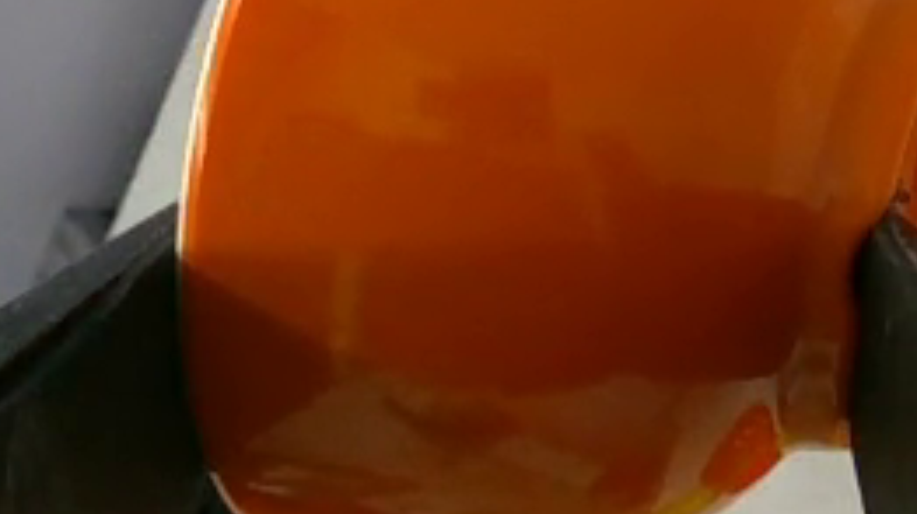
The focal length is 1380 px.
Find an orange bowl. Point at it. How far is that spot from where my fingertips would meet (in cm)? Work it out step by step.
Where the fingertips would meet: at (532, 235), depth ~ 14.9 cm
Orange bowl: at (589, 50), depth ~ 12.1 cm
Ahead = object depth - fingertip depth = 12.1 - 14.9 = -2.8 cm
Right of the fingertips ~ 0.6 cm
Down from the fingertips ~ -2.0 cm
Distance = sqrt(ahead**2 + right**2 + down**2) = sqrt((-2.8)**2 + 0.6**2 + (-2.0)**2) = 3.5 cm
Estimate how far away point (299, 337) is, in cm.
11.9
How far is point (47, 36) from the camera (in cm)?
79.1
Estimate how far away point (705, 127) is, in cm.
12.3
